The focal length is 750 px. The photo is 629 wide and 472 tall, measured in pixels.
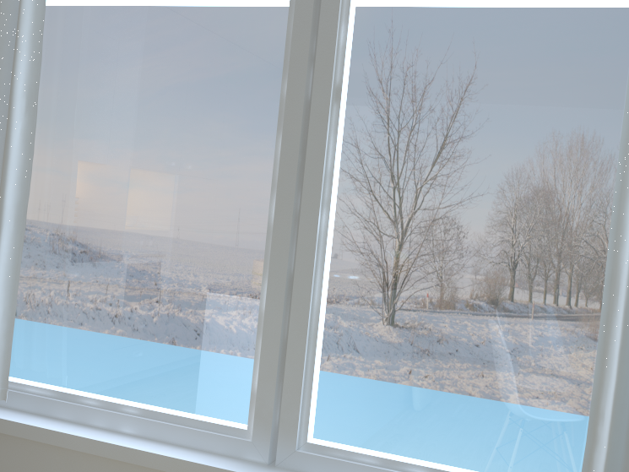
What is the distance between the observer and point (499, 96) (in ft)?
7.15

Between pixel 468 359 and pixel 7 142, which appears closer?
pixel 468 359

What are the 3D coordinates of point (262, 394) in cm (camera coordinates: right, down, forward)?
(-17, 51, 241)

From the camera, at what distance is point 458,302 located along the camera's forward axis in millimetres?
2218

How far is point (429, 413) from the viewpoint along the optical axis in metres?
2.25

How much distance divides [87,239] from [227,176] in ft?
1.95

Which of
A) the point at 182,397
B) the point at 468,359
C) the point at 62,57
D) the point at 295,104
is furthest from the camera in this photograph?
the point at 62,57

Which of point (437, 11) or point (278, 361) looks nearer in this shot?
point (437, 11)

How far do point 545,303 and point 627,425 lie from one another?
15.7 inches

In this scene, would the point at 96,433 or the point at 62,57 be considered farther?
the point at 62,57

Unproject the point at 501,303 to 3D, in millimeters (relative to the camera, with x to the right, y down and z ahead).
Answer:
(549, 198, 2171)

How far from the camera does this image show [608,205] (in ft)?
6.78

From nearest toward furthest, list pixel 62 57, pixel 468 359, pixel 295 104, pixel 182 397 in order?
pixel 468 359, pixel 295 104, pixel 182 397, pixel 62 57

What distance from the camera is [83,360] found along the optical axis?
270cm

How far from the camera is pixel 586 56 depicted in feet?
6.85

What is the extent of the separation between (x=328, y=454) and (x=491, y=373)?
58 centimetres

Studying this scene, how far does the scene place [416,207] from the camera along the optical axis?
227 cm

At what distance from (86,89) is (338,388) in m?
1.39

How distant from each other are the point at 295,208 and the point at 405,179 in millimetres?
369

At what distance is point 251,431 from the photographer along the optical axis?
2442 mm

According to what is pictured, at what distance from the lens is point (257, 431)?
2415 millimetres

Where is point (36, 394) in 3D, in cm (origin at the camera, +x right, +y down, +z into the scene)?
(-100, 57, 275)

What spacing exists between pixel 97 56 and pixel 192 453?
4.65 ft
